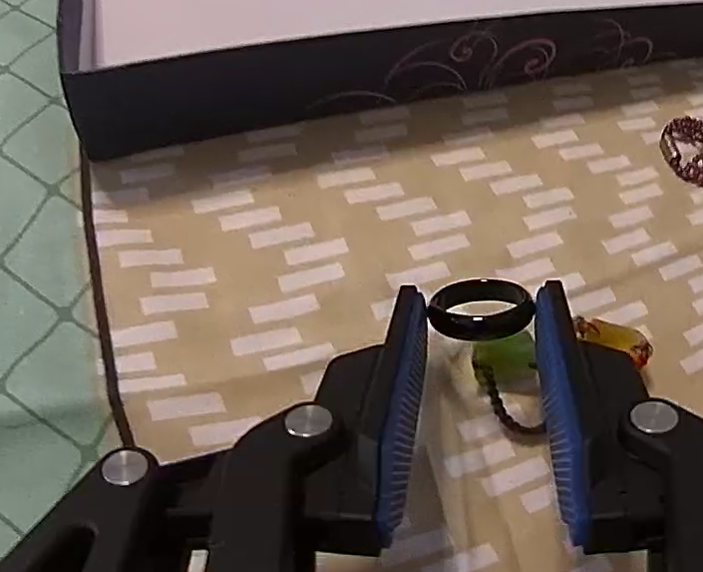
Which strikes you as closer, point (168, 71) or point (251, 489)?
point (251, 489)

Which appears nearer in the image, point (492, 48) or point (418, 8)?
point (492, 48)

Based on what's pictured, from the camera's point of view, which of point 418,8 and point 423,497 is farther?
point 418,8

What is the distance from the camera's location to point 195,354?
0.140m

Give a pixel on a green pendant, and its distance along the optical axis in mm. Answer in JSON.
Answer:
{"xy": [503, 358], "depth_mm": 136}

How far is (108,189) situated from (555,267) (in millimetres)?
124

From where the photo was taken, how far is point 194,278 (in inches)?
5.90

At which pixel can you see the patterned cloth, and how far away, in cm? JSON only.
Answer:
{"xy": [292, 223], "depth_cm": 16.1}

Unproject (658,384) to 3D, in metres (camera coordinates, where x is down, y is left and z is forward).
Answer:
(0.029, -0.077, 0.144)

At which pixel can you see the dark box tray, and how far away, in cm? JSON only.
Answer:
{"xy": [430, 82], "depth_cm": 17.9}

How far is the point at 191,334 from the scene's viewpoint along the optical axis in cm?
14.2

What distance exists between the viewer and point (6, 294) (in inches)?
5.53

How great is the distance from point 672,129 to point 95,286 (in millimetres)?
192

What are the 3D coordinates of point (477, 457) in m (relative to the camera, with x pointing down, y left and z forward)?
(0.039, -0.026, 0.133)

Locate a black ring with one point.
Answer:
(481, 306)

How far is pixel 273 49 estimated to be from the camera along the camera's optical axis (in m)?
0.149

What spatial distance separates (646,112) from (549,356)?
0.139 meters

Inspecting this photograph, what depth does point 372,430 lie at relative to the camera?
0.288 feet

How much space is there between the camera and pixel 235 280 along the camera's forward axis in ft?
0.494

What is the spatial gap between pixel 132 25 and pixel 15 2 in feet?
0.187

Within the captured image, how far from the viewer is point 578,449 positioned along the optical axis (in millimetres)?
78
